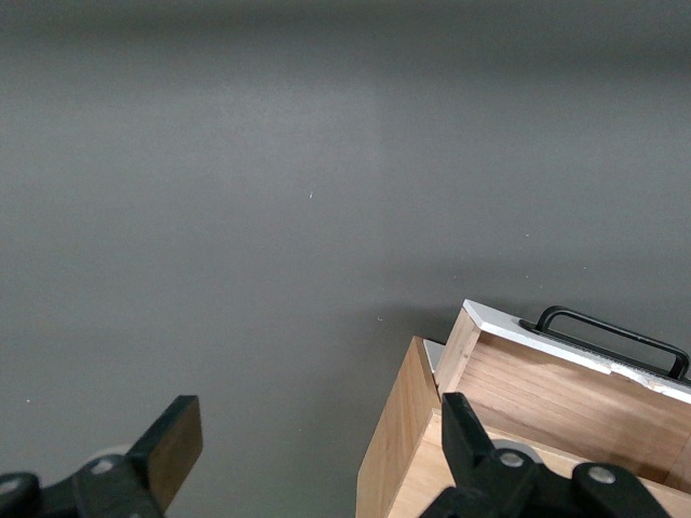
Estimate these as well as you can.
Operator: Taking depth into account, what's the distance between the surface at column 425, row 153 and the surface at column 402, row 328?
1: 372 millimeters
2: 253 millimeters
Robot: 2: 253 millimeters
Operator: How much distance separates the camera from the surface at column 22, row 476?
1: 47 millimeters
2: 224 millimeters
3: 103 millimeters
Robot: 3: 103 millimeters
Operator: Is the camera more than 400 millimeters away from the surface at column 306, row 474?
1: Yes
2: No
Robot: 1: Yes
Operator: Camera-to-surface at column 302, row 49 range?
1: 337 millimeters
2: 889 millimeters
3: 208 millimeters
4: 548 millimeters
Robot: 4: 548 millimeters
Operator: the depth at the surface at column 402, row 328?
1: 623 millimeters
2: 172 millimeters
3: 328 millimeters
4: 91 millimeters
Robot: 1: 623 millimeters
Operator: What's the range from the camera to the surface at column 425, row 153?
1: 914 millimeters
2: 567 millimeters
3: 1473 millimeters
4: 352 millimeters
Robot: 2: 567 millimeters
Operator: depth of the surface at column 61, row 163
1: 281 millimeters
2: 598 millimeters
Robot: 2: 598 millimeters
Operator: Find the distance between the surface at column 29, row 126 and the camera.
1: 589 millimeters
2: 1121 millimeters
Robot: 1: 589 millimeters
